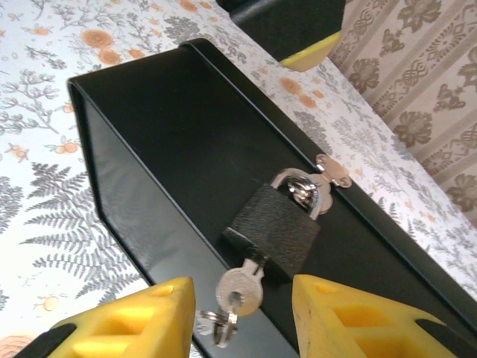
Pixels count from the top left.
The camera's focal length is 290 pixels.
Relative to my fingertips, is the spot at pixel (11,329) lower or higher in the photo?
lower

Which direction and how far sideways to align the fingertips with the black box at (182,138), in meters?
left 0.028 m

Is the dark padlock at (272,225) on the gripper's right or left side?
right

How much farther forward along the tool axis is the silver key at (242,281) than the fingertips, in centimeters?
1.2 cm

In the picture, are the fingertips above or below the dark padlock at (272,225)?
below

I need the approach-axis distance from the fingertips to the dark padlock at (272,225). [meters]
0.030 m

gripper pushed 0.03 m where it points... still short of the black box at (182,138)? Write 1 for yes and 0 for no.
1

